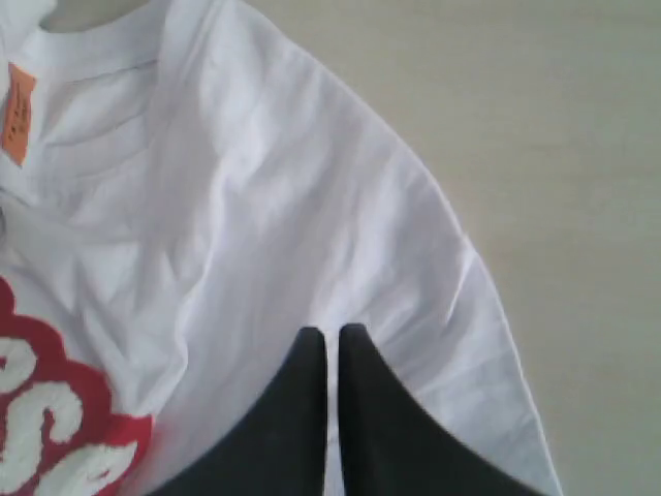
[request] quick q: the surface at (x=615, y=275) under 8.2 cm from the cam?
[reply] No
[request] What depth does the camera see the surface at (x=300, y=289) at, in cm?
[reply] 21 cm
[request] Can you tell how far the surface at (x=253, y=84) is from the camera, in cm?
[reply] 22 cm
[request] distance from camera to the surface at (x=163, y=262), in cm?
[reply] 23 cm
